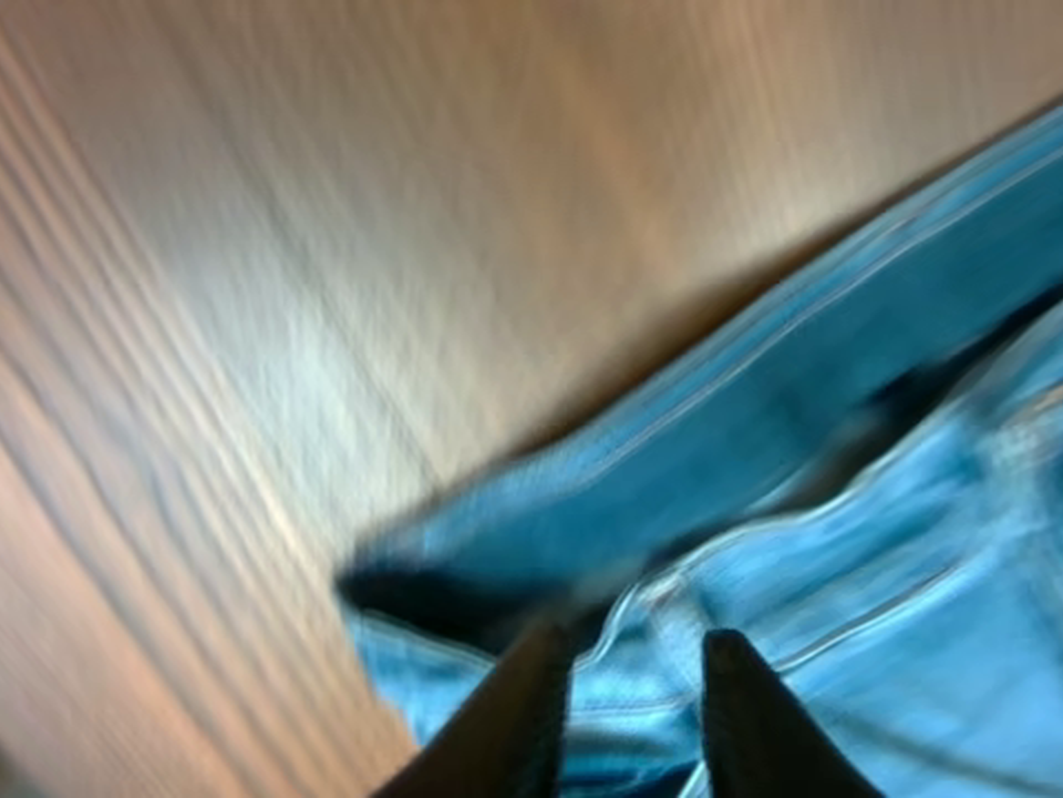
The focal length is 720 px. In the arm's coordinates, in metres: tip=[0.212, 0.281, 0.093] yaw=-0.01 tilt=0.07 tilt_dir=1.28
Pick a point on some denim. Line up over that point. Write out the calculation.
Denim: pixel (1044, 617)
Spot straight below the gripper: (629, 380)
Gap right in the image ≈ 0.130 m
Gap up in the image ≈ -0.077 m
Image right, in the arm's axes = (cos(yaw), sin(yaw)) = (cos(-0.01), sin(-0.01)) = (1.000, -0.010)
Image up, in the arm's axes = (-sin(yaw), cos(yaw)) = (0.010, 1.000)
Move = gap right × image right + gap up × image up = 0.130 × (1.000, -0.010) + (-0.077) × (0.010, 1.000) = (0.129, -0.078) m
Goal = tip + move = (0.212, 0.281) + (0.129, -0.078) = (0.341, 0.203) m
Distance to move = √(0.129² + (-0.078)²) = 0.151 m
Already lined up (within 0.02 m)? 0.151 ≥ 0.02, so no
